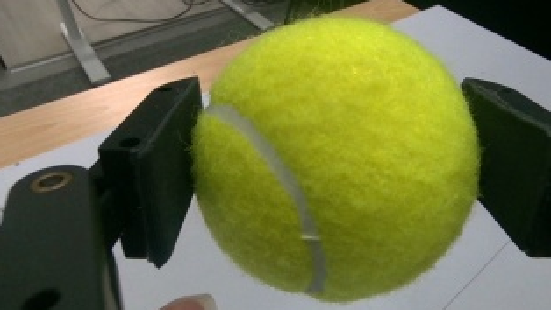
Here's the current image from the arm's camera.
width across the ball: 2.6in.
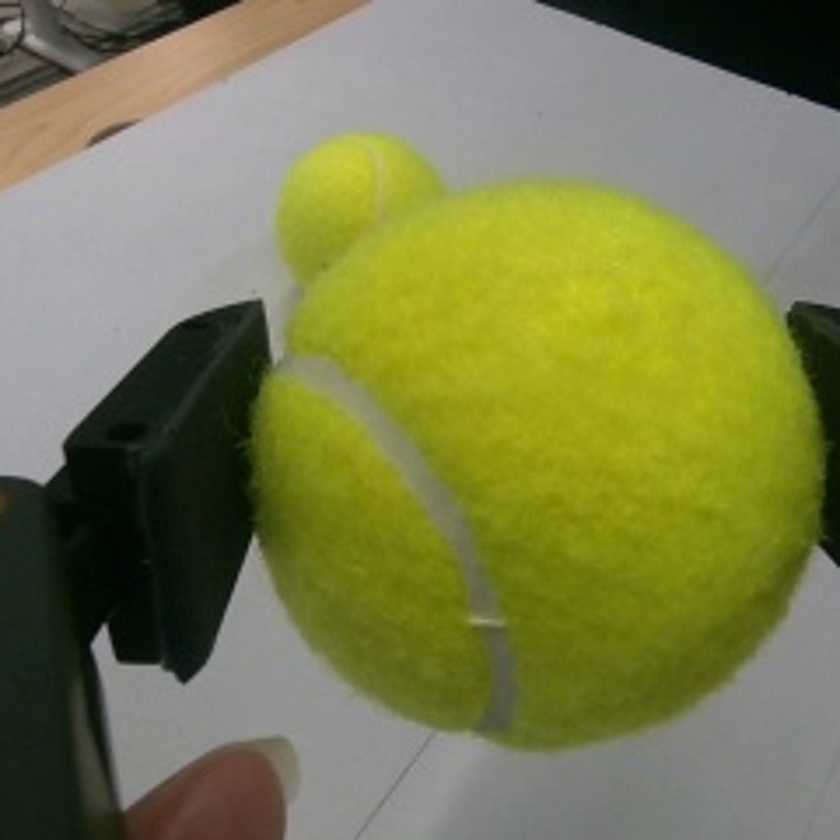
width across the fuzzy yellow tennis ball: 2.7in.
